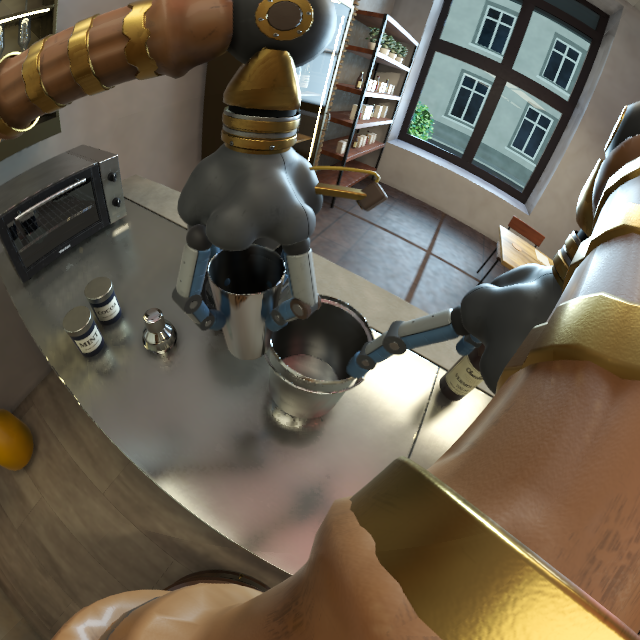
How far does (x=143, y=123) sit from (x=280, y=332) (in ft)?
4.82

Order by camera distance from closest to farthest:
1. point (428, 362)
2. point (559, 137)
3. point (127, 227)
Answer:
point (428, 362)
point (127, 227)
point (559, 137)

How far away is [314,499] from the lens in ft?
1.59

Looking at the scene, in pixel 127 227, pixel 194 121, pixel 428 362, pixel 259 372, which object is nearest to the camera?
pixel 259 372

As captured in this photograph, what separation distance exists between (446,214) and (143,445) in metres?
4.34

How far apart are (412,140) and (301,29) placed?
15.545 feet

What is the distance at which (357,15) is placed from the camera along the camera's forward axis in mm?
1682

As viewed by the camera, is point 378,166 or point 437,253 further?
point 378,166

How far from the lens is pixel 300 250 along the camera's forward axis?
23.6 centimetres

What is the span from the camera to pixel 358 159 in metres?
3.94

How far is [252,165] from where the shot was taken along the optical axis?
0.19 meters

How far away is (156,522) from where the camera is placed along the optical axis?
1.00 metres

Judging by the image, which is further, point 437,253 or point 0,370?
point 437,253

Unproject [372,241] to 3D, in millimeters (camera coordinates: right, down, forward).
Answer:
(514, -769, 2821)

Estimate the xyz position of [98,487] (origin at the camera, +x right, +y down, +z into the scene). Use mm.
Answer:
(-1084, 819, 1010)

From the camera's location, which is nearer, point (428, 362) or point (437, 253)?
point (428, 362)

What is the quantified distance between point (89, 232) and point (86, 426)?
106.8 centimetres

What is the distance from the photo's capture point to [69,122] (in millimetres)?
766

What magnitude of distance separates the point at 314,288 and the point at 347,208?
3.18 m

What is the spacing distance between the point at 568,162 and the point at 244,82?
14.227 ft

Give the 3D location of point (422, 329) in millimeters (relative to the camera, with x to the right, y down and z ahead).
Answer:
(78, 7, 219)

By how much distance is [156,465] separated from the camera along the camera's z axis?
1.497 ft

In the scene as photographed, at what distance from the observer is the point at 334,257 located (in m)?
2.51
